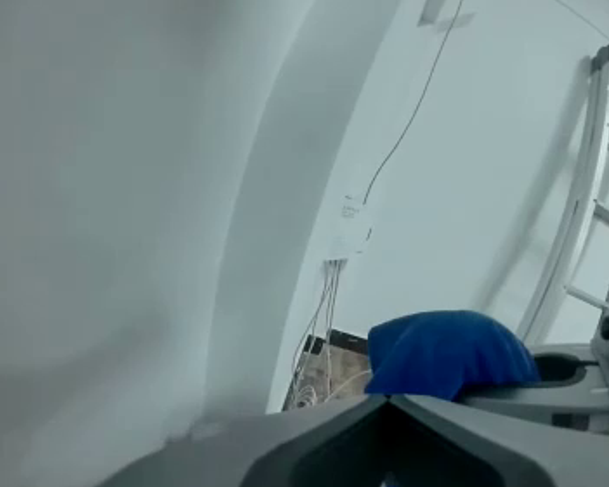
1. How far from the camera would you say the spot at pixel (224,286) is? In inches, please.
15 in
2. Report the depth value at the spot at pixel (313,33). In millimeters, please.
313 mm
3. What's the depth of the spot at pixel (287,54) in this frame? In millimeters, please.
324 mm
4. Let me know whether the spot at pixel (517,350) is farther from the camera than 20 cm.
Nope
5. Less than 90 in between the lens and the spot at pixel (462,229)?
Yep
